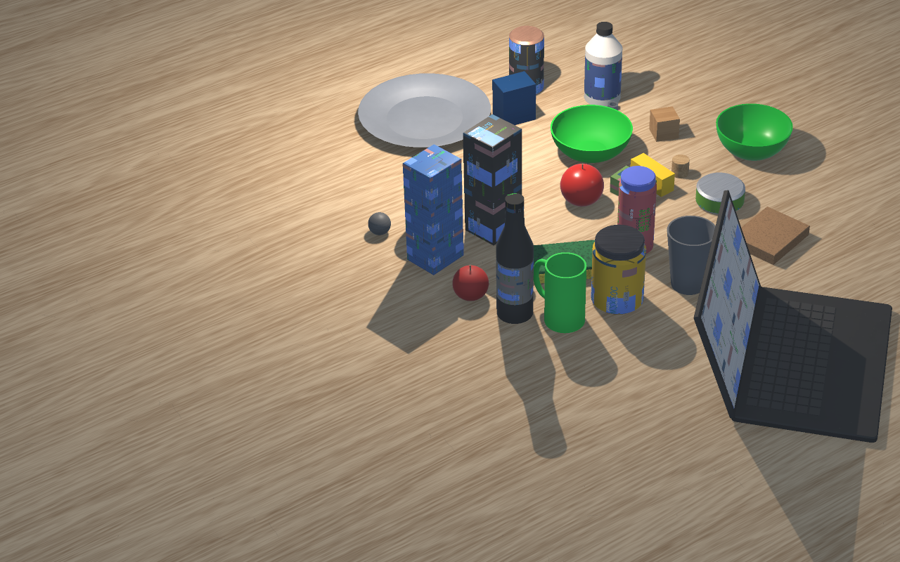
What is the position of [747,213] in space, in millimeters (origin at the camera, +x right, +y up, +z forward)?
(519, 118, 3249)

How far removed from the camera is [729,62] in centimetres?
362.7

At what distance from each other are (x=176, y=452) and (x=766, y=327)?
3.132 ft

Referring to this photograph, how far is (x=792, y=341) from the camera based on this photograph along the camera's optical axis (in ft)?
9.717

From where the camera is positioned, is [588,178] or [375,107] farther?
[375,107]

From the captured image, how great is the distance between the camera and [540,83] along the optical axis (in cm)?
354.1

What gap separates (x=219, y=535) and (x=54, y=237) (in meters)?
0.799

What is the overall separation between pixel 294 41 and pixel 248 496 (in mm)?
1268

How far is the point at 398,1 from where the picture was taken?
12.596ft

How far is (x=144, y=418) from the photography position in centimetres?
287.8

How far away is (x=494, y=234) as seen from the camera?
3.180 meters

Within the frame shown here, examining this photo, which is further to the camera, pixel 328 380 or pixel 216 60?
pixel 216 60

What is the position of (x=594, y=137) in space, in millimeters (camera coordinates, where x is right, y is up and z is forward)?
(266, 265, 3430)

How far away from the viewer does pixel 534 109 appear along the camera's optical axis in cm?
347.2

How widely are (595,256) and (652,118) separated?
0.524 meters

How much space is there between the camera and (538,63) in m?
3.510

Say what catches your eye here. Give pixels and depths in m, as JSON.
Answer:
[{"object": "cup", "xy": [688, 252], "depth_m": 3.010}, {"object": "cylinder", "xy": [680, 166], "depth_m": 3.316}]

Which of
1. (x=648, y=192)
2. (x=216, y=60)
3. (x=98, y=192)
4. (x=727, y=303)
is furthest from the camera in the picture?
(x=216, y=60)
